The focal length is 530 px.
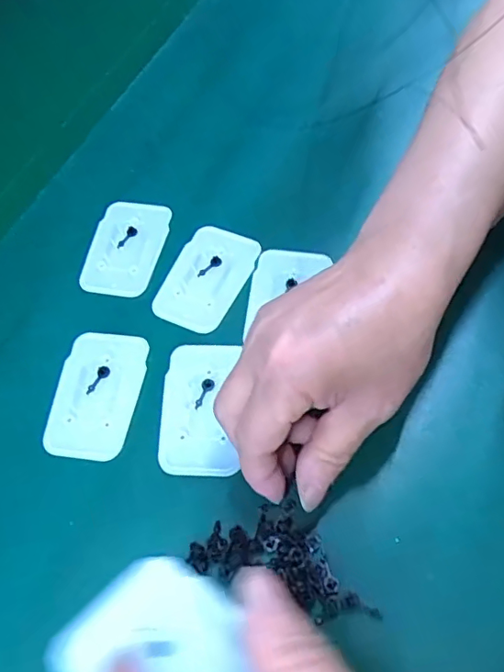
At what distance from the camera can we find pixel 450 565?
238 millimetres

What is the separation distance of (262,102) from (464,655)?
362 mm

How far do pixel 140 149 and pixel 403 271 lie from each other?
243 millimetres

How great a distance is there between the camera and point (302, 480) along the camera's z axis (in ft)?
0.758

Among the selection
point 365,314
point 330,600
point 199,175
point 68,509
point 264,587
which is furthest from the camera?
point 199,175

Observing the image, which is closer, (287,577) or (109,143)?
(287,577)

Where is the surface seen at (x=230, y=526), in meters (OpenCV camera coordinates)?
(-0.010, 0.089, 0.251)

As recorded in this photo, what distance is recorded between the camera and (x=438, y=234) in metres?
0.217

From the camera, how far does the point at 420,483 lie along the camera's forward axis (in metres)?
0.257

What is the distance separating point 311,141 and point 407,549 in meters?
0.265

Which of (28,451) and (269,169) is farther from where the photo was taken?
(269,169)

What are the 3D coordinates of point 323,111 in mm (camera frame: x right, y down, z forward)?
(52, -163, 380)

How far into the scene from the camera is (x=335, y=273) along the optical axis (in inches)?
8.90

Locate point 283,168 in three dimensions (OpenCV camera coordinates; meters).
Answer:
(0.021, -0.115, 0.360)

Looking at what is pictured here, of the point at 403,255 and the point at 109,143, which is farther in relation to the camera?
the point at 109,143

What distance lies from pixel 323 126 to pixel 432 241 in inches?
7.66

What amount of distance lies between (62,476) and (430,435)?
0.184 m

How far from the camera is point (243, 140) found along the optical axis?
381 mm

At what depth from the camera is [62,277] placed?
323 millimetres

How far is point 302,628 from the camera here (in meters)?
0.153

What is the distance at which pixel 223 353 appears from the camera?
291mm

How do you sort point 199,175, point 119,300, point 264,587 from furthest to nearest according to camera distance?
point 199,175
point 119,300
point 264,587

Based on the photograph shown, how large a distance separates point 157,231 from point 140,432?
0.427 feet
